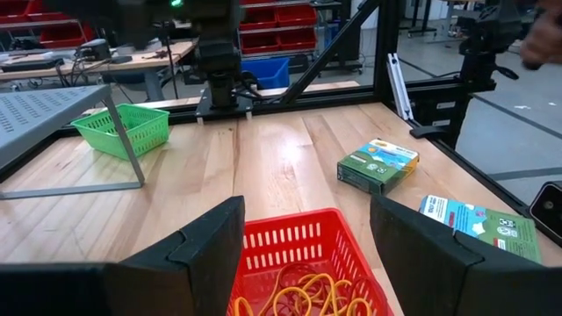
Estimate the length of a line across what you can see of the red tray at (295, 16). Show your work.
Real size ≈ 51.2 cm
Opposite edges: (276, 16), (315, 14)
Size in the image = sqrt((315 - 276)^2 + (16 - 14)^2) = 39 px
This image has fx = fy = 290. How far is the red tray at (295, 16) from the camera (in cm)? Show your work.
Distance from the camera = focal length * real size / size in the image = 290 * 51.2 / 39 = 380.7 cm
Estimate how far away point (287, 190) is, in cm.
39.8
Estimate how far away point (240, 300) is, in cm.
23.0
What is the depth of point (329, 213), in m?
0.269
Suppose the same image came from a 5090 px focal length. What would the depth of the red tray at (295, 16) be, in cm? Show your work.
Distance from the camera = focal length * real size / size in the image = 5090 * 51.2 / 39 = 6682.3 cm
